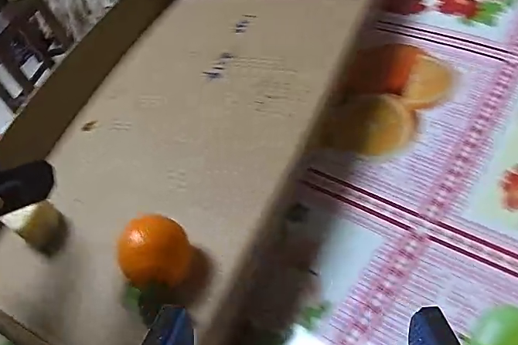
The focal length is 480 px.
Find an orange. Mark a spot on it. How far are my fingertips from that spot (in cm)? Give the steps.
Where the fingertips would meet: at (302, 323), depth ~ 12.9 cm
Orange: at (154, 248), depth ~ 19.5 cm
Ahead = object depth - fingertip depth = 19.5 - 12.9 = 6.6 cm
Right of the fingertips ~ -6.2 cm
Down from the fingertips ~ -1.3 cm
Total distance = sqrt(ahead**2 + right**2 + down**2) = sqrt(6.6**2 + (-6.2)**2 + (-1.3)**2) = 9.1 cm
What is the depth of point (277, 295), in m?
0.202
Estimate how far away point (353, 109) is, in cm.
25.3
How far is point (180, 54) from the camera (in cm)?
32.3
